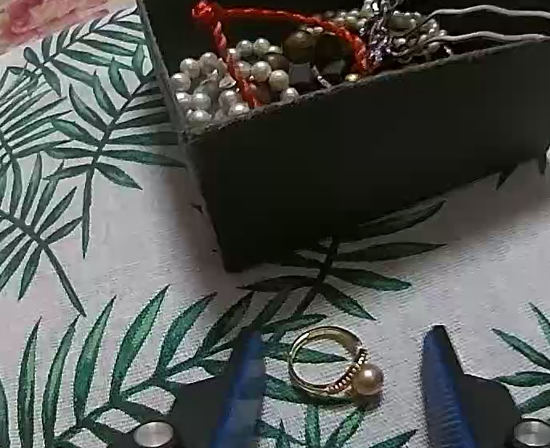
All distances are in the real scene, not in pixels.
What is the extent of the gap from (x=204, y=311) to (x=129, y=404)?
35mm

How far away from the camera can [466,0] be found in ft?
0.575

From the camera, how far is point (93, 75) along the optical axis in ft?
0.735

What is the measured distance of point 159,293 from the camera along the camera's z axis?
0.483 feet

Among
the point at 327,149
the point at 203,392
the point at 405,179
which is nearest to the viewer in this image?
the point at 203,392

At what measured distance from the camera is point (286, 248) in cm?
14.8

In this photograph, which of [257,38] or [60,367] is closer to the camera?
[60,367]

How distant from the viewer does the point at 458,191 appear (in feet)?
0.527

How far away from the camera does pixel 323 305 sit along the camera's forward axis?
140mm

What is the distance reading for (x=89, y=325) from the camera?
14.3 cm

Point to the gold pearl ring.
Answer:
(334, 366)

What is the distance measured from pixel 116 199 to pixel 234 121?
0.085 meters

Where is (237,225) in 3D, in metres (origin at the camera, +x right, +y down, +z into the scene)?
(-0.010, 0.000, 0.132)

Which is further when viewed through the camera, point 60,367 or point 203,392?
point 60,367

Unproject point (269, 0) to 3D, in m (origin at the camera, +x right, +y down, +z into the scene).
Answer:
(-0.005, -0.101, 0.210)

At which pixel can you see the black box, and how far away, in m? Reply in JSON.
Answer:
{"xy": [346, 121], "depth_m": 0.116}

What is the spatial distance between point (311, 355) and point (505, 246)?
0.071 m

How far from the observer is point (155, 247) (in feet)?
0.519

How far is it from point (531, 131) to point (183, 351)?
0.133m
